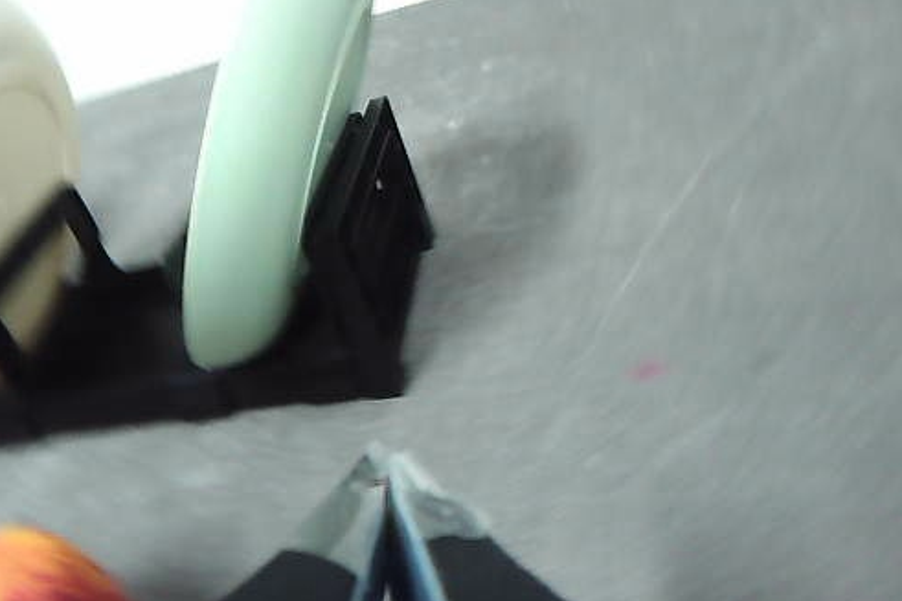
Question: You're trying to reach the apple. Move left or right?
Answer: Left

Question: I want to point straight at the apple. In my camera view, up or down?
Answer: Down

